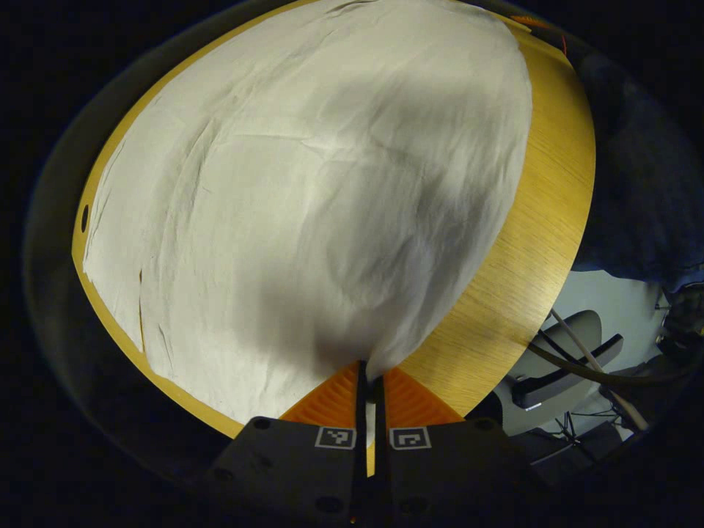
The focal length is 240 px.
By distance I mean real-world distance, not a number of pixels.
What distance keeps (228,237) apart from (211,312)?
0.059m

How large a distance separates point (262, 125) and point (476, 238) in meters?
0.142

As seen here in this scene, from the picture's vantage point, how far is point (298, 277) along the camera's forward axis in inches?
4.78

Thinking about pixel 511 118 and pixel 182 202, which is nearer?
pixel 511 118

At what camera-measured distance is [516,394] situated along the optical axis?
0.179m

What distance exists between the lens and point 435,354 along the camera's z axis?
0.384 ft

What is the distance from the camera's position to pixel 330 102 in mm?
104

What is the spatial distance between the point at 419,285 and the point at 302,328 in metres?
0.070

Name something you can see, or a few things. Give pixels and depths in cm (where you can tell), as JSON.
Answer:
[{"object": "grey chair", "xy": [583, 328]}, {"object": "trousers", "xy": [314, 199], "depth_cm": 11.5}, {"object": "wooden table", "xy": [534, 242], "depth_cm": 10.0}]

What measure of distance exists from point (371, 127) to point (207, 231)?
11.7cm

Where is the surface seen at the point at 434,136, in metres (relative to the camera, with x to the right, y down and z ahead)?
(0.041, -0.075, 0.099)

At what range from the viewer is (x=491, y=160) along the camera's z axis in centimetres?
9.6

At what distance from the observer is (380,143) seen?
0.105m

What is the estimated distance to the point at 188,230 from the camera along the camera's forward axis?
0.127 metres

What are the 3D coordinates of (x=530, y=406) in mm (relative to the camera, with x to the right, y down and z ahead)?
(206, 193, 165)

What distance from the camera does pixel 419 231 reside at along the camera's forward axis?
0.355 feet
